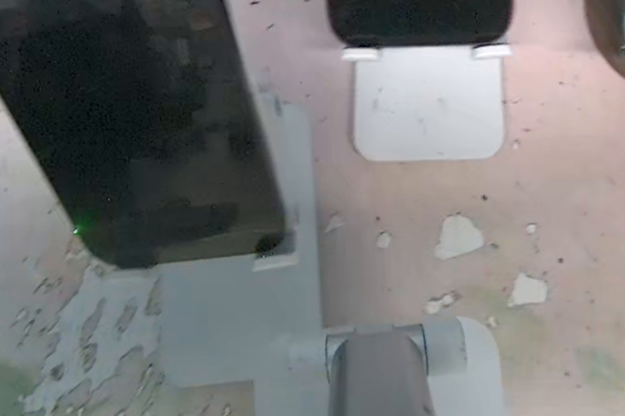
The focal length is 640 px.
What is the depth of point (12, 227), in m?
0.287
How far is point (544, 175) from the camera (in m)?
0.276
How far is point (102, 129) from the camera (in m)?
0.193
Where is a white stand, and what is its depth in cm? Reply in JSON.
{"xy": [425, 91], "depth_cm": 28.6}
